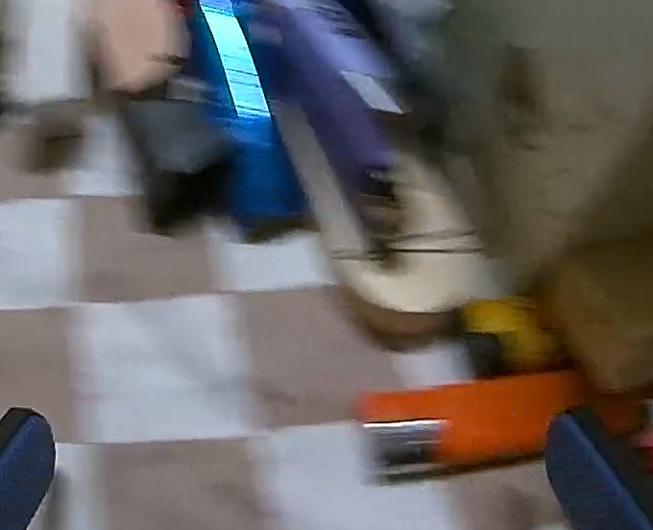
| the container at (x=618, y=48) observed depth | 3.7 inches |
| the surface at (x=562, y=126) / the surface at (x=362, y=474) distance | 3.6 inches |
| the surface at (x=405, y=490) camera range | 5.1 inches |
